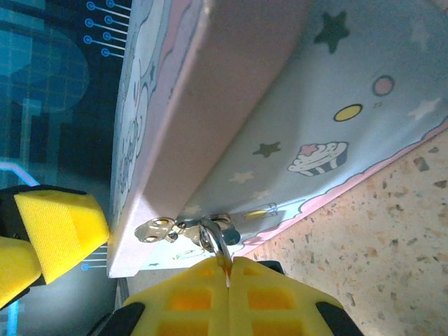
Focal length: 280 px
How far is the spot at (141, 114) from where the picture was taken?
In this image, the depth of the spot at (141, 114) is roughly 78 mm.
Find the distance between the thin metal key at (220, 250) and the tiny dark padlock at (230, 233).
The distance separating the thin metal key at (220, 250) and the tiny dark padlock at (230, 233) is roughly 17 mm.
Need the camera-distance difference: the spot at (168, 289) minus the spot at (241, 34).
The distance from the camera to the spot at (168, 289) exceeds that to the spot at (241, 34) by 30 mm.
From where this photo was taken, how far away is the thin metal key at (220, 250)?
The scene depth at the thin metal key at (220, 250) is 88 mm.
